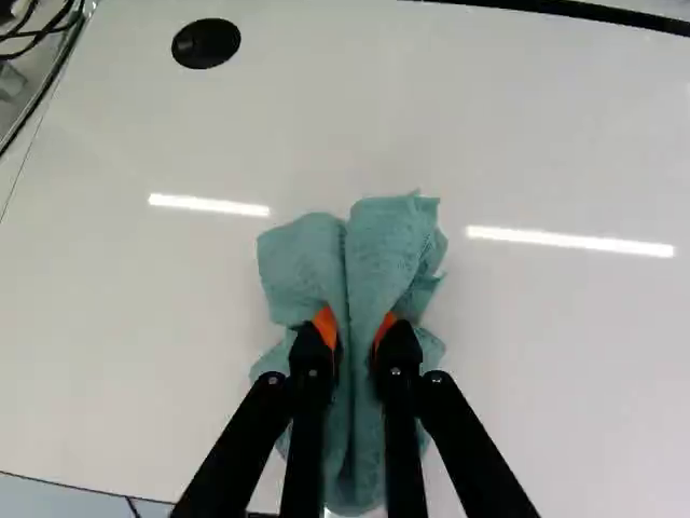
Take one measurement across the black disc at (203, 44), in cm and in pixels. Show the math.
Real size ~ 8.7 cm
Opposite edges: (171, 44), (239, 44)
Apparent size = 239 - 171 = 68 px
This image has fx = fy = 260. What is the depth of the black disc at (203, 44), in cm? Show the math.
Distance = focal length * real size / apparent size = 260 * 8.7 / 68 = 33.3 cm
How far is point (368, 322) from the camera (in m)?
0.14
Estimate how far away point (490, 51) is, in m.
0.32
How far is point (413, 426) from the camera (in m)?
0.10
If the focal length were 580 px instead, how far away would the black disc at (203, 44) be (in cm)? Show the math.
Distance = focal length * real size / apparent size = 580 * 8.7 / 68 = 74.2 cm
